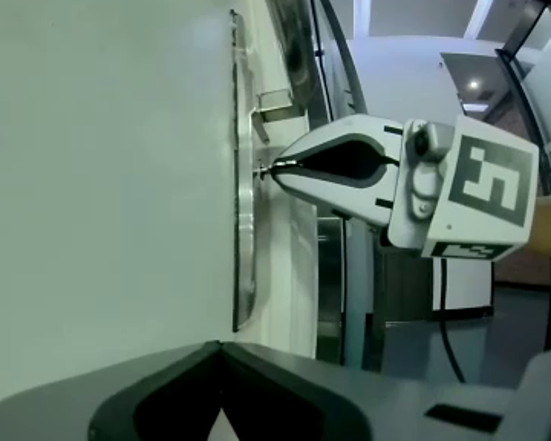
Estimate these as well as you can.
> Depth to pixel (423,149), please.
18.8 cm
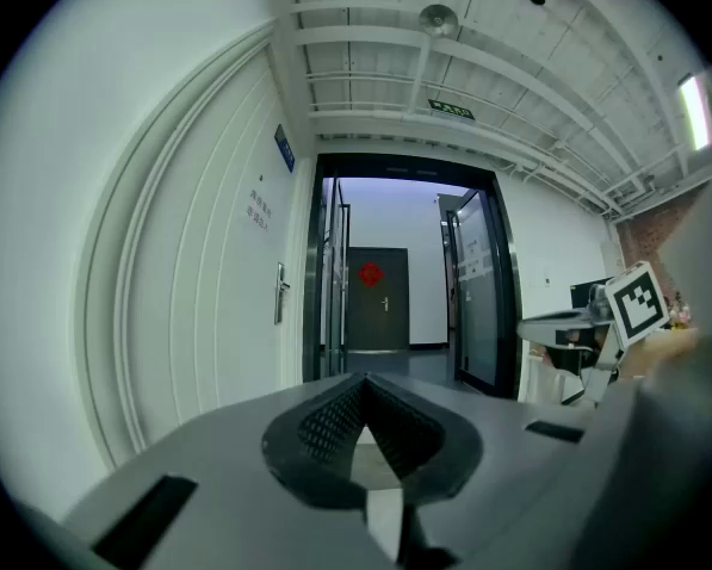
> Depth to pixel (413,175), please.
173.5 cm
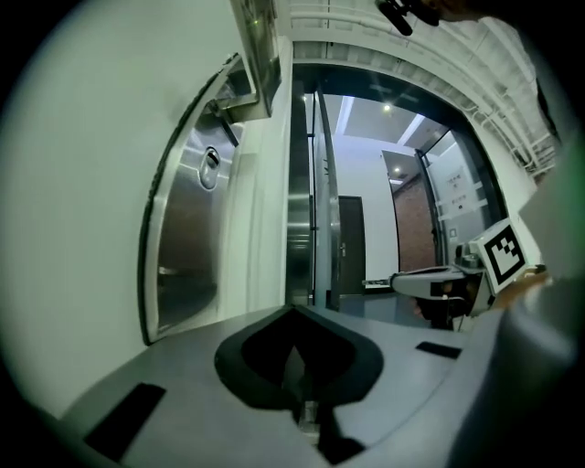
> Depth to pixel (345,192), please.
340.4 cm
